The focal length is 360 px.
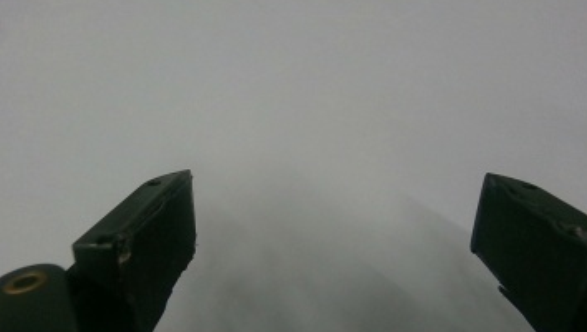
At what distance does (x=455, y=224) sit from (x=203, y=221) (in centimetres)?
10.0

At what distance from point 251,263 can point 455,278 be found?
74mm

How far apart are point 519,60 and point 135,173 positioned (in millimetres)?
230

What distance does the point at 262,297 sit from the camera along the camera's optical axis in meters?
0.12

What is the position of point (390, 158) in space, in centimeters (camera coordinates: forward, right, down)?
(16.5, 4.4, -0.3)

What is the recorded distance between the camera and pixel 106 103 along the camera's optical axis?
178 millimetres

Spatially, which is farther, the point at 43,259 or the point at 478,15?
the point at 478,15

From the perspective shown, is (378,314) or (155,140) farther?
(155,140)

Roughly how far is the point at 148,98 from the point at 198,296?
0.348 feet

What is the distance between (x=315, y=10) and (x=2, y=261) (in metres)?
0.22

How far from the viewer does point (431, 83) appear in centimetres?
20.2

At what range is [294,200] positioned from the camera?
148 mm

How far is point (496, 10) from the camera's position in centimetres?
26.3

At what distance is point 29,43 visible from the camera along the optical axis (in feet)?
0.67

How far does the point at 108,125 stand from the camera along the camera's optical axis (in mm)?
168

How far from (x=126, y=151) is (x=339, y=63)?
0.405 ft

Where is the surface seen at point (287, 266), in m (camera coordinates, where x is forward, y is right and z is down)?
(0.129, -0.002, 0.036)

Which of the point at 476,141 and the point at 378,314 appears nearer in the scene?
the point at 378,314

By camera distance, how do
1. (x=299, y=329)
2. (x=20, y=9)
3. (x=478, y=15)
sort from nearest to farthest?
(x=299, y=329)
(x=20, y=9)
(x=478, y=15)

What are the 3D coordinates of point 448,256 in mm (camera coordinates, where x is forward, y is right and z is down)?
(135, 59, 34)

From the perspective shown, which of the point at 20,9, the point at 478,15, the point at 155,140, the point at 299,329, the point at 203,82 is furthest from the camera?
the point at 478,15

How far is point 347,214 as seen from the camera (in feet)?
0.47

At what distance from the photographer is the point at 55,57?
19.7 cm
